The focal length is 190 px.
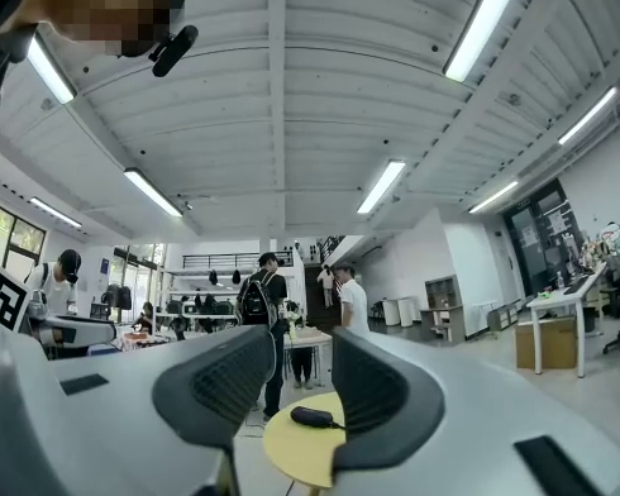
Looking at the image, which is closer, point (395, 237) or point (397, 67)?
point (397, 67)

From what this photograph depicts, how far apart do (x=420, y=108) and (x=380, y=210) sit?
96.98 inches

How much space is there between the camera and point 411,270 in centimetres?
473.9

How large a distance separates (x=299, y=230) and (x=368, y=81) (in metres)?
3.314

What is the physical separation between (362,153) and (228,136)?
1.701m

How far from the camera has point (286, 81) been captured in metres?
1.336

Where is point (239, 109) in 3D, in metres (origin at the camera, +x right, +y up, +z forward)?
(-0.681, 1.360, 1.535)

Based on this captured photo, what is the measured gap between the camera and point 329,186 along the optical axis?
3.051 m

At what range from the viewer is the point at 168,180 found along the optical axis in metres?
2.351

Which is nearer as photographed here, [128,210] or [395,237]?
[128,210]

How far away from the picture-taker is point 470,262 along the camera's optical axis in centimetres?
357.5

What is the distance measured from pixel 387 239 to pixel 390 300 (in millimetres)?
1792

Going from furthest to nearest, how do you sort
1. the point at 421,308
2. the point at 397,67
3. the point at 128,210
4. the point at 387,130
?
the point at 421,308, the point at 128,210, the point at 387,130, the point at 397,67

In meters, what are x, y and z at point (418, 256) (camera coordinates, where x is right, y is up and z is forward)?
(2.722, -0.232, 4.513)

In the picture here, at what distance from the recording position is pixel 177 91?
119.0 centimetres

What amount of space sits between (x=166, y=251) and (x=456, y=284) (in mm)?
8212

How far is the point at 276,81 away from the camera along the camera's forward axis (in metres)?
1.184

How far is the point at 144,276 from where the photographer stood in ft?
18.429

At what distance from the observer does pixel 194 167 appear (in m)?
2.213

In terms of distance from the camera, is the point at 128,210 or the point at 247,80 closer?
the point at 247,80

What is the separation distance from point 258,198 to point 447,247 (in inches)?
156.18

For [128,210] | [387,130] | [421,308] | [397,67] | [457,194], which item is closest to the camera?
[397,67]

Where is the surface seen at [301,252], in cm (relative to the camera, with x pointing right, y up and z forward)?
(-30.0, -16.5, 699.6)
